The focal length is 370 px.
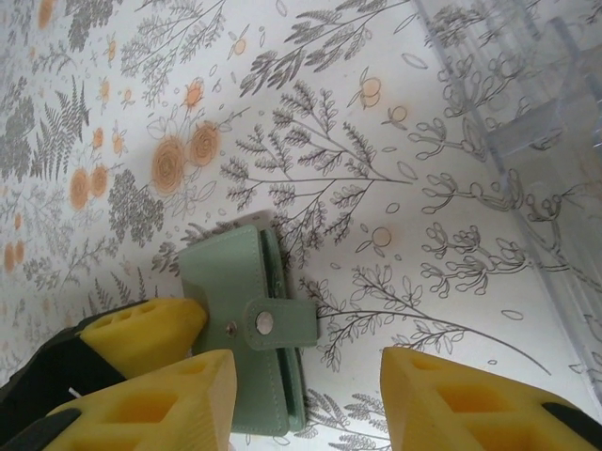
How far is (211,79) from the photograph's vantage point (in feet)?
0.782

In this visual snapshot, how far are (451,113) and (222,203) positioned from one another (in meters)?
0.140

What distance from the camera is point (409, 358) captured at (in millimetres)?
82

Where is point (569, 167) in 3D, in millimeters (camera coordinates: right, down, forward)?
(91, -20, 124)

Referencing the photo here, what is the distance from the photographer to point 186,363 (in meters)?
0.082

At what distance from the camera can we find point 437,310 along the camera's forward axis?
14.9 centimetres

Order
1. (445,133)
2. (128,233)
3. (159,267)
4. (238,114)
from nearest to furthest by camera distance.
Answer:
(445,133) < (238,114) < (159,267) < (128,233)

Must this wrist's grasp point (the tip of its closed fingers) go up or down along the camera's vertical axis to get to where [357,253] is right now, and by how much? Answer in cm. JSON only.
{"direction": "up", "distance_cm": 2.3}

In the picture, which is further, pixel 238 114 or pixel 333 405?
pixel 238 114

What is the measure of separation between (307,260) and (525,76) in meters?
0.121

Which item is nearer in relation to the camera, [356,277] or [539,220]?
[539,220]

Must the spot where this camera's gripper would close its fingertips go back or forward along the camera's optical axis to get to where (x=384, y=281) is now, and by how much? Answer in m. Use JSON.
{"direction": "forward", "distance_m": 0.070}

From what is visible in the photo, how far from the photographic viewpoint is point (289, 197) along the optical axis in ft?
0.645

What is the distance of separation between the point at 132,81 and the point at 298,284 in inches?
9.02

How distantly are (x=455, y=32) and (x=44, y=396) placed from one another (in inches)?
9.66

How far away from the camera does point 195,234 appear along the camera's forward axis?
0.243m

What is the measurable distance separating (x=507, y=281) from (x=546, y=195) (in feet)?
0.109

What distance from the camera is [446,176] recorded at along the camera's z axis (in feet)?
0.487

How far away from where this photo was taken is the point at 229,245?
0.666 feet

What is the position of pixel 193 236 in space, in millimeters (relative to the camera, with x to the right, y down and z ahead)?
(-73, 7, 244)

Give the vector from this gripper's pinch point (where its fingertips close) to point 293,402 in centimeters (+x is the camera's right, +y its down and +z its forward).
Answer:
(-0.6, 5.3, 9.0)

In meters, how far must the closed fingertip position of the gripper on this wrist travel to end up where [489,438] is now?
0.045

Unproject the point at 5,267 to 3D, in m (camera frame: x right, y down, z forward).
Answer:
(-0.393, 0.055, 0.477)

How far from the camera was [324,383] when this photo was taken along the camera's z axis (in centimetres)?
18.0

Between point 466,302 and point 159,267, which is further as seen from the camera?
point 159,267

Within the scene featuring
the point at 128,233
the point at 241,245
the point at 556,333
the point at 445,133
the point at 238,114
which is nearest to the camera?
the point at 556,333

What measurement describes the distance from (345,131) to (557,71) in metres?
0.085
